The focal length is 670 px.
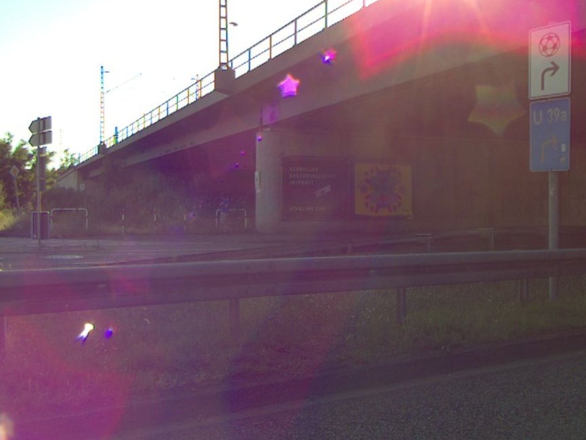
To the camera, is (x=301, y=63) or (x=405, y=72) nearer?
(x=405, y=72)

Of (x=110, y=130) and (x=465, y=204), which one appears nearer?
(x=465, y=204)

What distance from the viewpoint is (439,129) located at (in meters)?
36.9

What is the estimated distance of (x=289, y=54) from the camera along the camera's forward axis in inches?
941

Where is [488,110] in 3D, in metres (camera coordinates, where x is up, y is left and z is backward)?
(4.57, -8.31, -30.01)

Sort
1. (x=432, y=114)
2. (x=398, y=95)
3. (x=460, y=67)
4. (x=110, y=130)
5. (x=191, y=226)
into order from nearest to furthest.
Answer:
(x=460, y=67) → (x=398, y=95) → (x=191, y=226) → (x=432, y=114) → (x=110, y=130)

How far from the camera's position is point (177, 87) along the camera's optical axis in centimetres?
3978

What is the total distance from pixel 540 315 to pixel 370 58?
16.7 meters

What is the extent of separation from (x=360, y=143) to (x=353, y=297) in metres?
26.2

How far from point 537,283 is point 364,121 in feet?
78.1

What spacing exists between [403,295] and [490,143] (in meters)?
31.6

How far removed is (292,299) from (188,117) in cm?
3408

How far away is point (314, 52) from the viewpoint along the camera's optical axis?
24.6 m

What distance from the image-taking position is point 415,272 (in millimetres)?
6743

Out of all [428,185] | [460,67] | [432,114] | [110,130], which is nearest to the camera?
[460,67]

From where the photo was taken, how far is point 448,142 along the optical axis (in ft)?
119

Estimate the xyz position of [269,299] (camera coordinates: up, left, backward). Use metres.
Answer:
(-0.87, 0.28, -7.72)

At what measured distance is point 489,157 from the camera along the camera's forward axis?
3791 cm

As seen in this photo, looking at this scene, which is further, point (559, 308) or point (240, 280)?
point (559, 308)

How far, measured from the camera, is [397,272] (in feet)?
21.5

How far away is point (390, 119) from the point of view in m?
32.9

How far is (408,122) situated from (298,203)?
716cm

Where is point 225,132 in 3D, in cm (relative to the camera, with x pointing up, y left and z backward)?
(481, 382, -3777)
